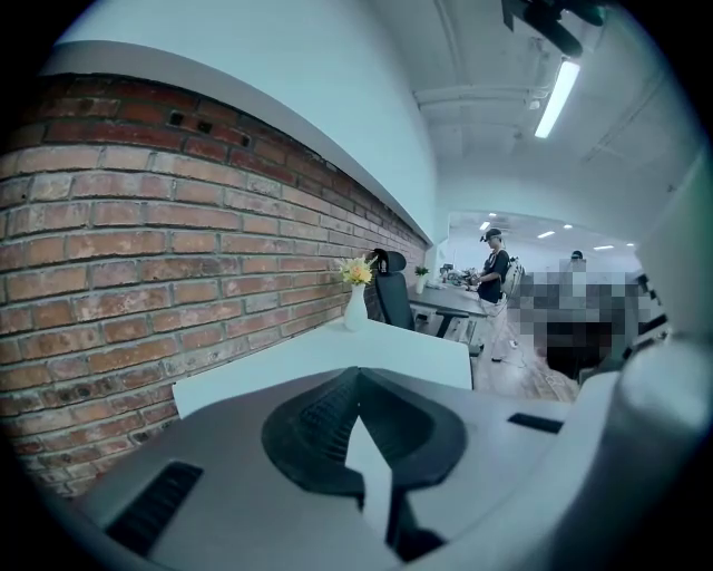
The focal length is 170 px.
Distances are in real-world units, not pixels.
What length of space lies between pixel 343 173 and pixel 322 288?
21.42 inches

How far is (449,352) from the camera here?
0.57m

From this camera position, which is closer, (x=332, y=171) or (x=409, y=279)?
(x=332, y=171)

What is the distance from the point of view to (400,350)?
1.921ft

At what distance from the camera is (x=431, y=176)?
6.615ft

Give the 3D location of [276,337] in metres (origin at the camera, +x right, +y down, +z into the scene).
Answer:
(-0.276, 0.177, 0.541)

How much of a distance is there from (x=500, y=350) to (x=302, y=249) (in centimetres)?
323.3

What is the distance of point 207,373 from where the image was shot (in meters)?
0.34

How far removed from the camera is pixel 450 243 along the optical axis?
4588mm

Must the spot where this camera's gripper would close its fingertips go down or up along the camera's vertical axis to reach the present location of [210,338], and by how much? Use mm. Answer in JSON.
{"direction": "down", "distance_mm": 83}

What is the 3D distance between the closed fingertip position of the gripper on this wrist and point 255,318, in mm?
475

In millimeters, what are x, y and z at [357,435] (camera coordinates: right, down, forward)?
(1, 290, 265)

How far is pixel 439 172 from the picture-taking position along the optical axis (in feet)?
8.42

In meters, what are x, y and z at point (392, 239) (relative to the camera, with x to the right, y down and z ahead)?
(0.304, -0.397, 1.369)

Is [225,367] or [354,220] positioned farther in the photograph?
[354,220]

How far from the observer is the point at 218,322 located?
369mm

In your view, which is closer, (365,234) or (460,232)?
(365,234)

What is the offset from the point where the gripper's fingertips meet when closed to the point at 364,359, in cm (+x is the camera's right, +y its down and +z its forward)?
(1.9, 18.3, 40.8)

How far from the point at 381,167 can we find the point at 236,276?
77.1 cm

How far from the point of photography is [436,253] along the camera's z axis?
295.3 cm

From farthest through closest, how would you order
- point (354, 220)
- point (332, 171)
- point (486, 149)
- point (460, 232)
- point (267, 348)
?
point (460, 232) → point (486, 149) → point (354, 220) → point (332, 171) → point (267, 348)

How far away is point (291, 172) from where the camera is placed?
47.8 centimetres

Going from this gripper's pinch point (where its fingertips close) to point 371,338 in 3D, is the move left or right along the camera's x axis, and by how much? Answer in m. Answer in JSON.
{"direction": "right", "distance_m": 0.053}

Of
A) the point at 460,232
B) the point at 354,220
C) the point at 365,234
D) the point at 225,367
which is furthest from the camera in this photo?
the point at 460,232

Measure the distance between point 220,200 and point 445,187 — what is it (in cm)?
340.0

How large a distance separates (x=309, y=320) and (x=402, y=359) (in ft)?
1.28

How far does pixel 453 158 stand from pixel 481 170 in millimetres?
539
